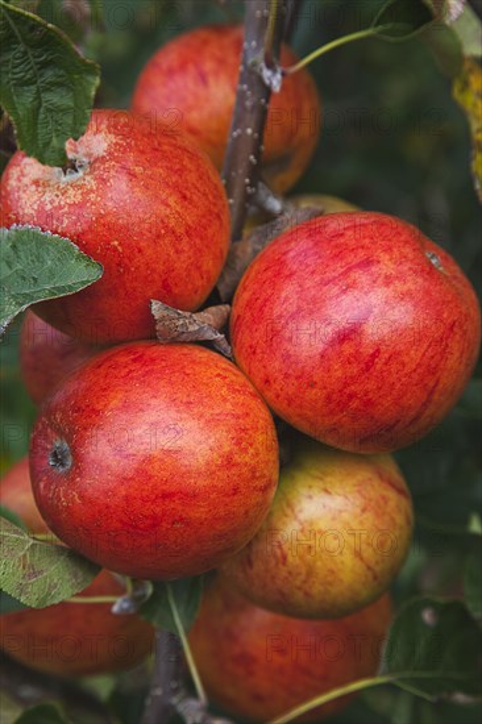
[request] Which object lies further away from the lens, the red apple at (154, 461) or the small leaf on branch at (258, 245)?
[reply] the small leaf on branch
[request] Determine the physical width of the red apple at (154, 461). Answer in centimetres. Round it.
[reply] 7 cm
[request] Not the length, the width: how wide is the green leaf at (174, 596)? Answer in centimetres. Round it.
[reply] 2 cm
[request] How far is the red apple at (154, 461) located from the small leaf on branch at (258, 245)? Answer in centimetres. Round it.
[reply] 9 cm
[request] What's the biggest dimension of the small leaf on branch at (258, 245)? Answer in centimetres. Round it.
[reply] 4 cm
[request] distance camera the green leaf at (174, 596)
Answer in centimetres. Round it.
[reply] 45 cm
